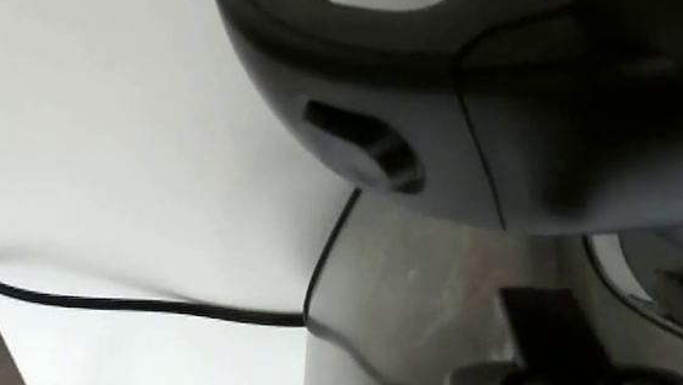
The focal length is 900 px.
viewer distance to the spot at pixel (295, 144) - 43.6 cm.
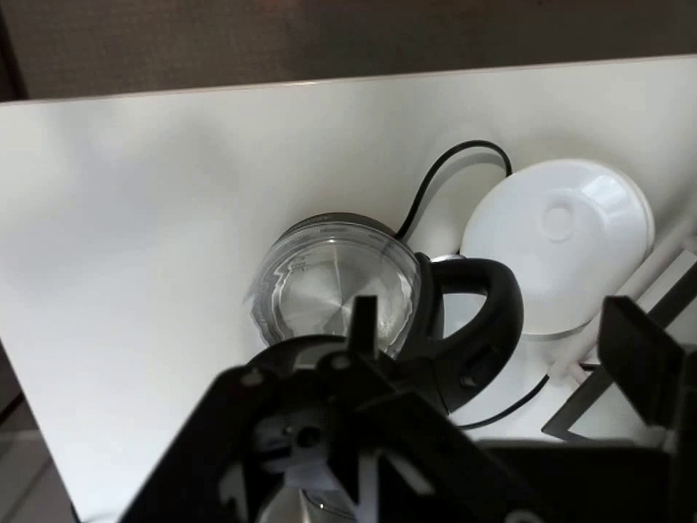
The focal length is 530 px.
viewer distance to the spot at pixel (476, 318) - 34.4 cm.
